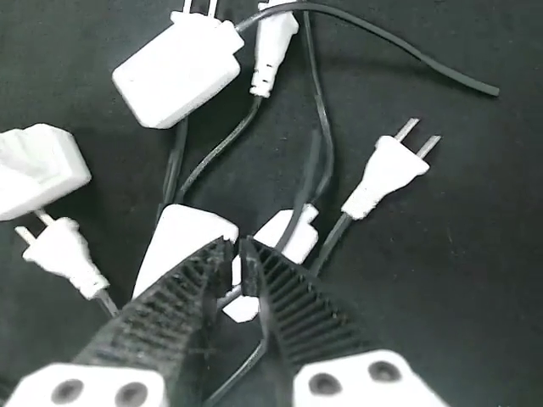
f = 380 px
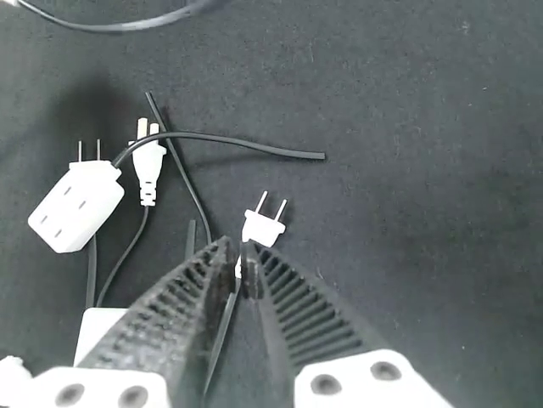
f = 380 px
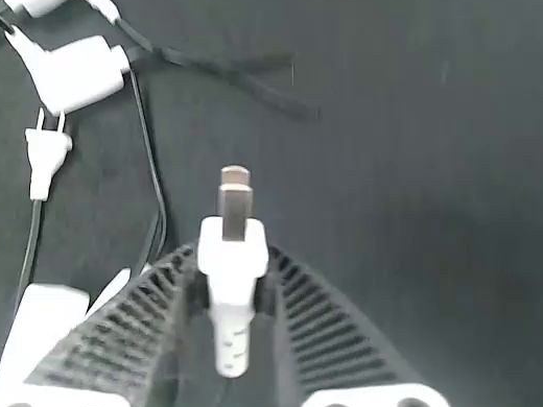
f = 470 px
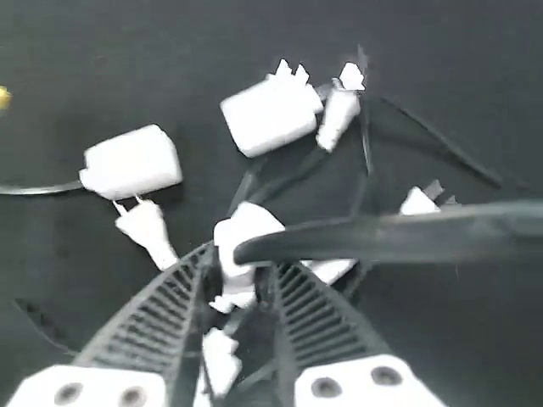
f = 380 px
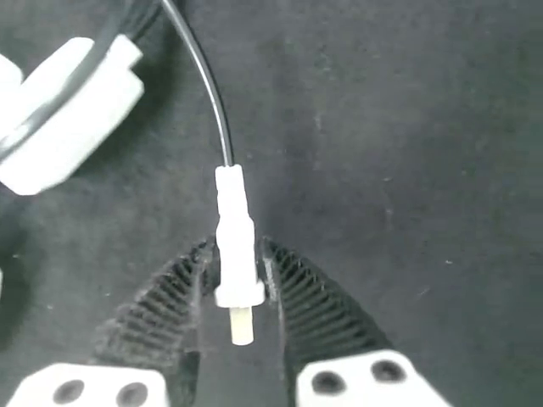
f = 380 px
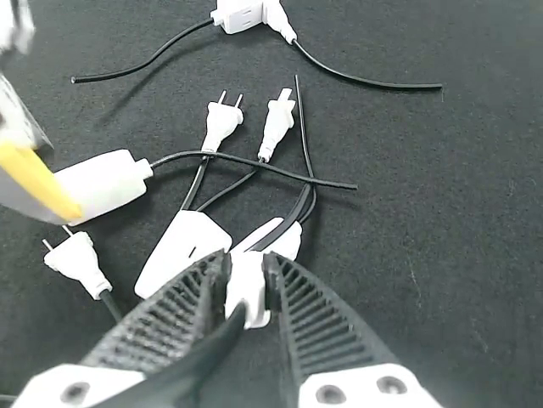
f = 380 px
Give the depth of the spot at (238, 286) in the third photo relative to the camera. Looks like 11.7cm.
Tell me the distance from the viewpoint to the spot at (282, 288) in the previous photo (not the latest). Looks like 10.7cm.
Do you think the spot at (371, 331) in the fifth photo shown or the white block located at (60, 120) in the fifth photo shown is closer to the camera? The spot at (371, 331) in the fifth photo shown is the nearer one.
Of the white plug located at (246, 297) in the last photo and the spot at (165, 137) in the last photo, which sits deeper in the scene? Looks like the spot at (165, 137) in the last photo.
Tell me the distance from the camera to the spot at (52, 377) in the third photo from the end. About 7.3cm.
